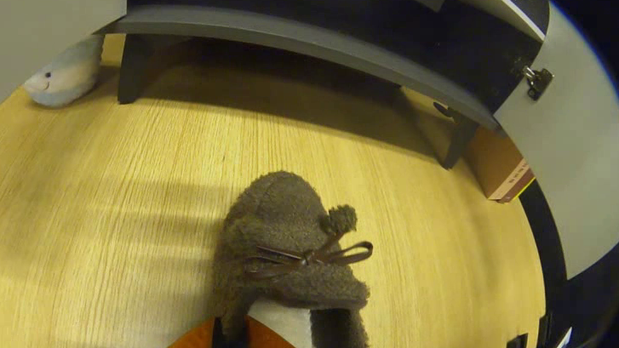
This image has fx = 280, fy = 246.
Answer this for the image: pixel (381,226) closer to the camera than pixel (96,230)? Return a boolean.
false
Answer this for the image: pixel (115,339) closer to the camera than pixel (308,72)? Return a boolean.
true
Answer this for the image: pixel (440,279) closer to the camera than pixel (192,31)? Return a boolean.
false
